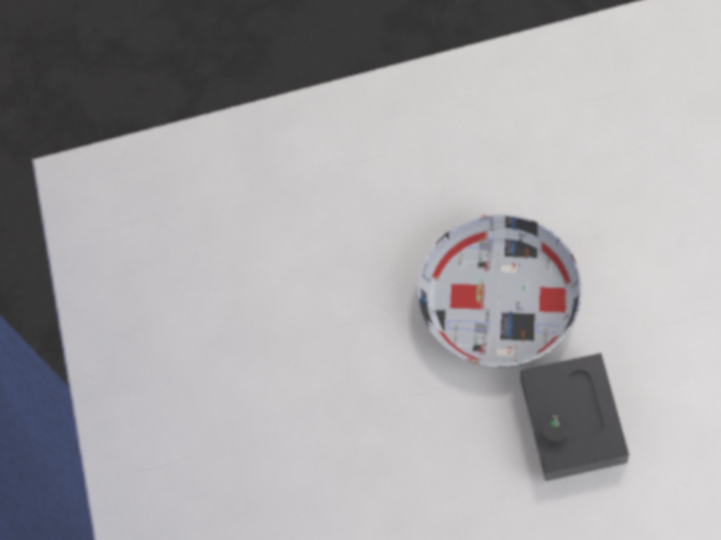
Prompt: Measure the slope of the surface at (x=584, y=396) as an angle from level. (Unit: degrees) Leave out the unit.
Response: 0

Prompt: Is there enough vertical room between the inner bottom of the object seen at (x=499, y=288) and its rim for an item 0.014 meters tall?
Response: Yes

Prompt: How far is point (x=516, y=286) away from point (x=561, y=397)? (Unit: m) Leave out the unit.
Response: 0.115

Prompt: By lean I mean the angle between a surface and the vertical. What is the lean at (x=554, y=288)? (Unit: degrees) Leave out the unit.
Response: 90

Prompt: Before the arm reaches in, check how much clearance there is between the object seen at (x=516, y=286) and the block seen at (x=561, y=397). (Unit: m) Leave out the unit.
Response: 0.005

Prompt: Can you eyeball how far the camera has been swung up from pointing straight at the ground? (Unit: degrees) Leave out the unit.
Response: 24

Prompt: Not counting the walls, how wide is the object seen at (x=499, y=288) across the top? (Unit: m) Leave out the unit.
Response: 0.134

